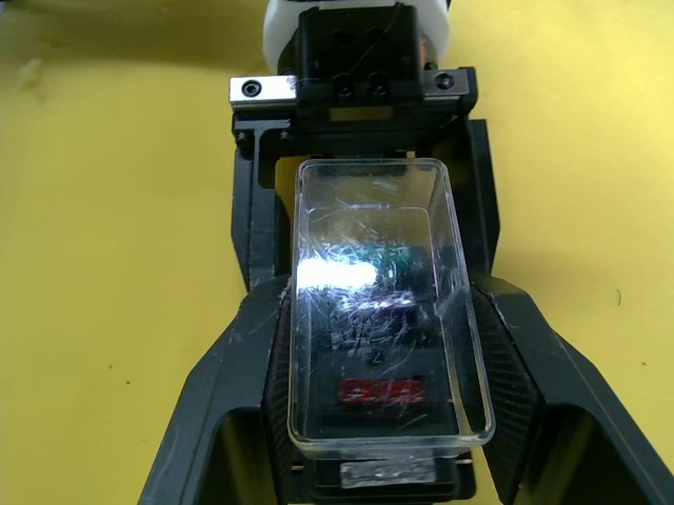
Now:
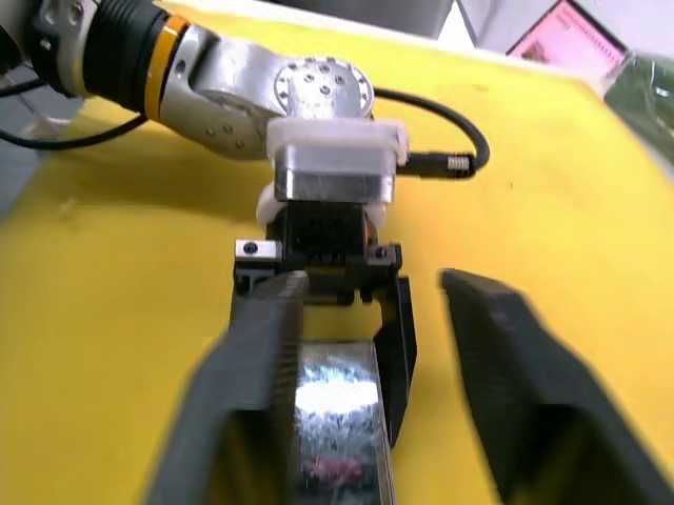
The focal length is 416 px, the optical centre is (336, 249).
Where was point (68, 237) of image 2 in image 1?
[36, 108]
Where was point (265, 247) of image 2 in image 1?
[273, 86]
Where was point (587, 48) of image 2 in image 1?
out of view
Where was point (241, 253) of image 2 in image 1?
[239, 96]
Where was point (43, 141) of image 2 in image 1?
out of view
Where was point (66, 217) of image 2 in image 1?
[31, 84]
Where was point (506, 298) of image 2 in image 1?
on the gripper
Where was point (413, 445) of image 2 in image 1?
hidden
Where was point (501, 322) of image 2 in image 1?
on the gripper
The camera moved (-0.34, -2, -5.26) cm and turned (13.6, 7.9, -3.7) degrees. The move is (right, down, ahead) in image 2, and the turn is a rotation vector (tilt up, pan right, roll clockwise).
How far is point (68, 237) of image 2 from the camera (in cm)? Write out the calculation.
Match in image 1: (36, 108)
Lens distortion: small
With the camera's turn undone = (36, 108) rotated by (-13.6, -7.9, 3.7) degrees = (-32, 180)
Shift in x = -32 - 68 = -100 px
Pixels from centre = -32 - 336 = -368 px
Depth = (focal length * move right - pixels from centre * move ahead) / shift = (416 * (-0.34) - (-368) * (-5.26)) / (-100) = (-141.44 - 1935.68) / (-100) = -2077.12 / (-100) = 20.8 cm
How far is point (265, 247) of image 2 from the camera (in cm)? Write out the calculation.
Match in image 1: (273, 86)
Lens distortion: small
With the camera's turn undone = (273, 86) rotated by (-13.6, -7.9, 3.7) degrees = (226, 184)
Shift in y = 184 - 247 = -63 px
Pixels from centre = 184 - 249 = -65 px
Depth = (focal length * move down - pixels from centre * move ahead) / shift = (416 * (-2) - (-65) * (-5.26)) / (-63) = (-832 - 341.9) / (-63) = -1173.9 / (-63) = 18.6 cm
